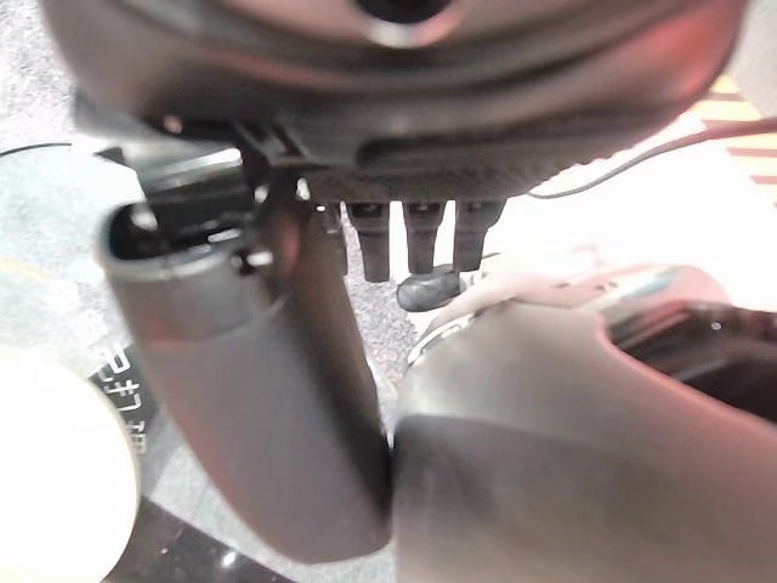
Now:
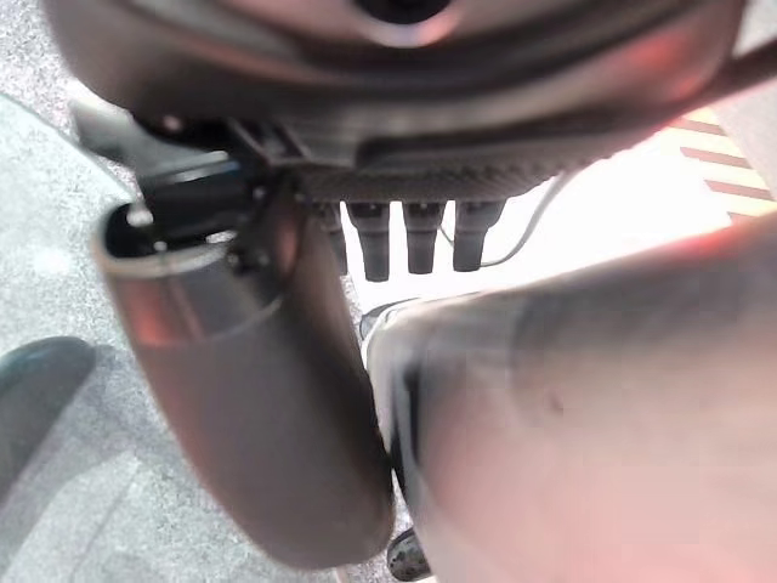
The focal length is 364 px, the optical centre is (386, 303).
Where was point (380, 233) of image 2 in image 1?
on the gripper
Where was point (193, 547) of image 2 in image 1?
hidden
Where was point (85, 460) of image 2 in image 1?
hidden
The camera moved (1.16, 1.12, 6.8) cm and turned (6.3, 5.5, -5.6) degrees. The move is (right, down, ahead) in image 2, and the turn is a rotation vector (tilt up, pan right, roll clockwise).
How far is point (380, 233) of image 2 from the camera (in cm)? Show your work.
In image 1: it moves with the camera, so can't triangulate
Depth ≈ 14.0 cm
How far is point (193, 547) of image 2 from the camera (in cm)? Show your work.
In image 1: hidden, so can't triangulate
Depth ≈ 53.3 cm
